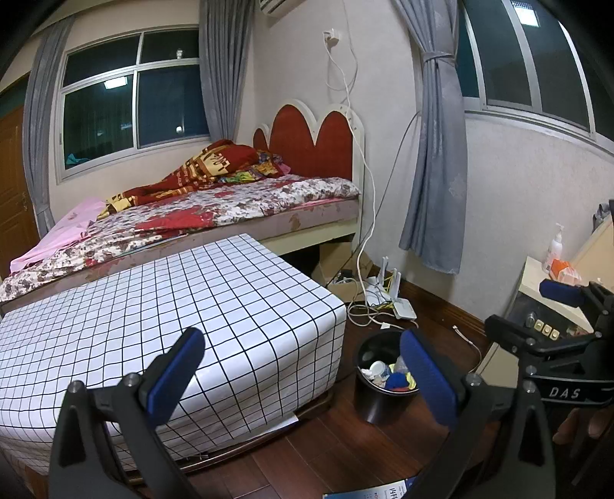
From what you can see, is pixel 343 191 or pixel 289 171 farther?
pixel 289 171

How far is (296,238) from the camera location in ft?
3.543

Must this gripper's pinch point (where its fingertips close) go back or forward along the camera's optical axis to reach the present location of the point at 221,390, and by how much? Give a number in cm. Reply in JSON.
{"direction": "forward", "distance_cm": 18.8}

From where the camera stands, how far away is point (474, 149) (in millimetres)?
657

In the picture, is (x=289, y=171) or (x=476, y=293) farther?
(x=289, y=171)

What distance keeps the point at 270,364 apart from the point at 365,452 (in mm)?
457

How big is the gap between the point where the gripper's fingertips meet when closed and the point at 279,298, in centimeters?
35.3

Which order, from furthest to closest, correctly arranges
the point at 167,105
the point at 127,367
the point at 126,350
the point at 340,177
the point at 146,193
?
the point at 167,105 > the point at 146,193 > the point at 340,177 > the point at 126,350 > the point at 127,367

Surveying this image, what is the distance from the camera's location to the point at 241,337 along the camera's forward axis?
381 mm

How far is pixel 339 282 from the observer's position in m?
1.110

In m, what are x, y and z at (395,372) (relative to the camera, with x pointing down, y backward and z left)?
(0.323, -0.593, -0.277)

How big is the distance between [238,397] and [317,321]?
0.201m

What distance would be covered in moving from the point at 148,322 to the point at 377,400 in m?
0.568

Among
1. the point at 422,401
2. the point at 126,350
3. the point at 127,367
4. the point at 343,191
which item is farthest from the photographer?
the point at 343,191

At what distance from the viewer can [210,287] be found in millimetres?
528

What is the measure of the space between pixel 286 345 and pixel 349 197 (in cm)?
96.9

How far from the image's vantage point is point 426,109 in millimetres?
653

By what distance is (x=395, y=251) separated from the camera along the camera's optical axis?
1185 millimetres

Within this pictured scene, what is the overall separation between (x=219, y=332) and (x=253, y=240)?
1.389 feet

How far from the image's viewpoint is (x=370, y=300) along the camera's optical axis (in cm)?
111.4

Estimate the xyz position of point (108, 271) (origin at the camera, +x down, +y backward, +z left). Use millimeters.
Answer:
(33, -623, 675)

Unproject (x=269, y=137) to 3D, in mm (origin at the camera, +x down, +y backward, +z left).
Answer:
(-1071, -1817, 266)

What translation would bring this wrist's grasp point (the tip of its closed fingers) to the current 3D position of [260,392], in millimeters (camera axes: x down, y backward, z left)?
(207, -257, 74)

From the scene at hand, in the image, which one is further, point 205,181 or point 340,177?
point 205,181

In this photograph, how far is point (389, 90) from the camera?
2.852 feet

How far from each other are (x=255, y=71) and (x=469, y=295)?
8.429ft

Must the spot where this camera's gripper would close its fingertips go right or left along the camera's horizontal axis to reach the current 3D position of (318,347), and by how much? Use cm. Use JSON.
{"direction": "right", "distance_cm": 3.6}
